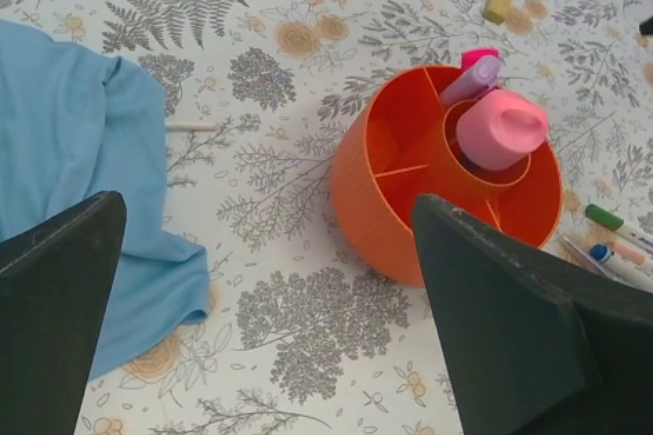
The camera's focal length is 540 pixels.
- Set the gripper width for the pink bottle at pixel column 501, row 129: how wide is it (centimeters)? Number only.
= 4.6
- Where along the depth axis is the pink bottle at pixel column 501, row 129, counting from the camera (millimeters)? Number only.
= 305
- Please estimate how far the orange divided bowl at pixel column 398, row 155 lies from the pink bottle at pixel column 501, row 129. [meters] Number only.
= 0.104
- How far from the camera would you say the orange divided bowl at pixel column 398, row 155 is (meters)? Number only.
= 0.401
